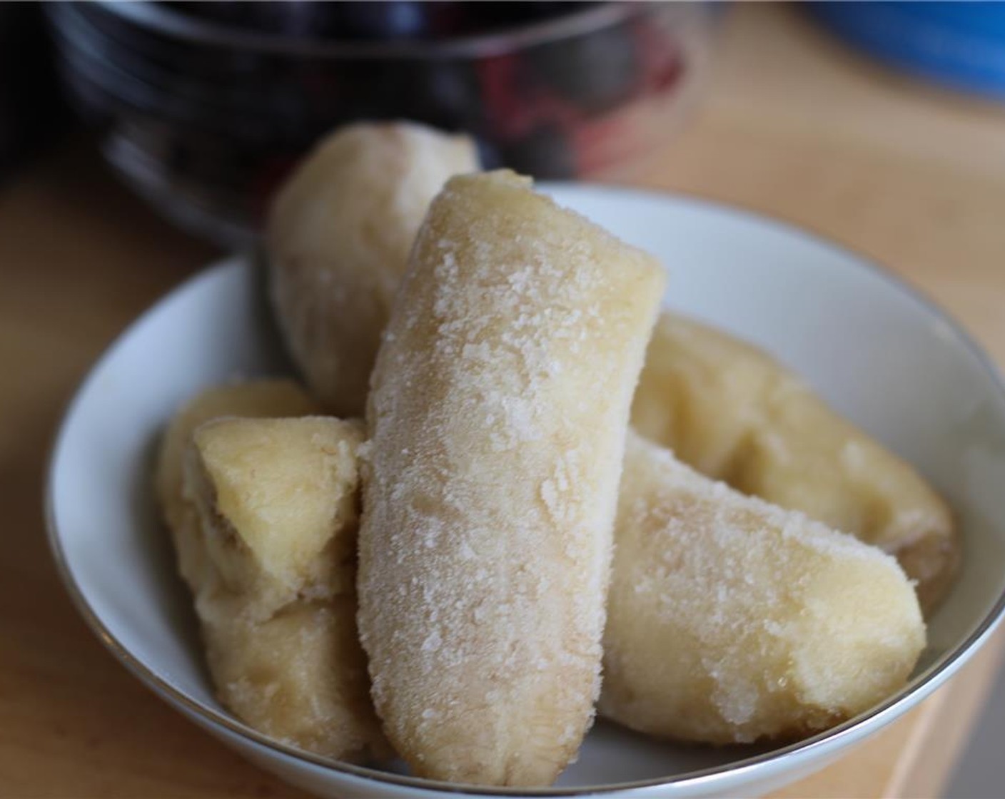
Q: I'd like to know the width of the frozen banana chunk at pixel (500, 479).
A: 36 millimeters
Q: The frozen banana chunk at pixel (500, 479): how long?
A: 85 millimeters
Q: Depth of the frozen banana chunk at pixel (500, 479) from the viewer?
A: 248 millimeters
